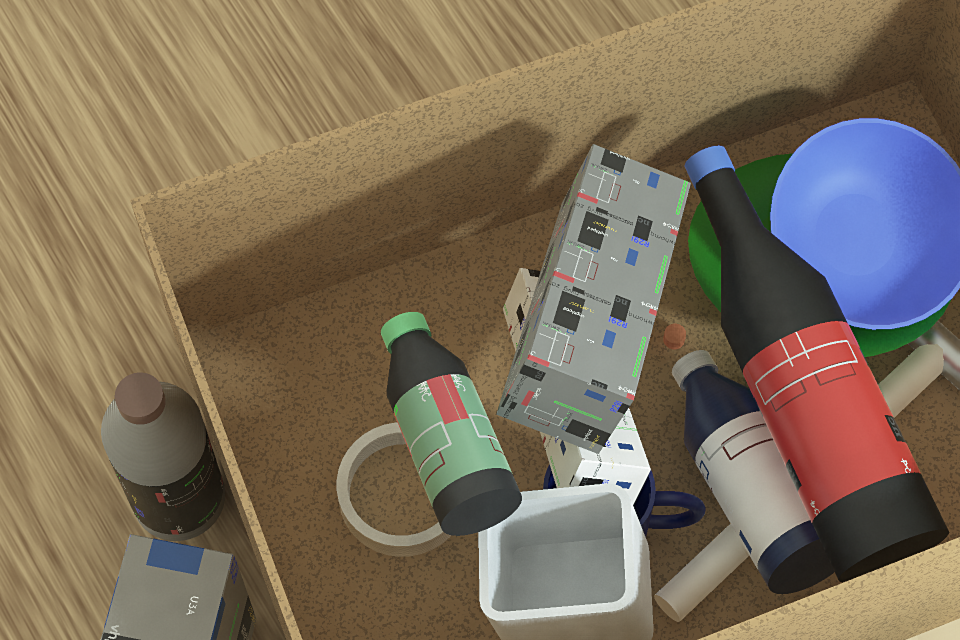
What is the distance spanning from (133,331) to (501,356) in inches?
10.60

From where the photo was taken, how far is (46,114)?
1.643m

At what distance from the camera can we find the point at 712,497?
4.976 ft

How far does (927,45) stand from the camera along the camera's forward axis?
5.259 ft

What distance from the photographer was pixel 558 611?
1.309 m

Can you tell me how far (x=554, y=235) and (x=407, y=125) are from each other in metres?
0.122

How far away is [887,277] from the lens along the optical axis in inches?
60.87

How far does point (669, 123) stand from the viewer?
1.557 metres

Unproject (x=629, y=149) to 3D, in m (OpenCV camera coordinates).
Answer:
(0.109, -0.124, 1.570)

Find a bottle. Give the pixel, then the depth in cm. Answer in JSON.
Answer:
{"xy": [163, 458], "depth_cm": 137.5}

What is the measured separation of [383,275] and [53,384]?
252 millimetres

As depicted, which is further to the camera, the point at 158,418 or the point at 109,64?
the point at 109,64

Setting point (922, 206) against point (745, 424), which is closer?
point (745, 424)

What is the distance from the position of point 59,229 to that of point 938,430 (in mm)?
660

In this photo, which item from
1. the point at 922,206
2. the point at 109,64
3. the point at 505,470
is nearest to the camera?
the point at 505,470

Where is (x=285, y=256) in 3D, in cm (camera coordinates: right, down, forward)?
(-13.6, -4.5, 151.0)

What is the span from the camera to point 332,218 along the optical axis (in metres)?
1.486

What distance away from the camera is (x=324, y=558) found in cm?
149.9
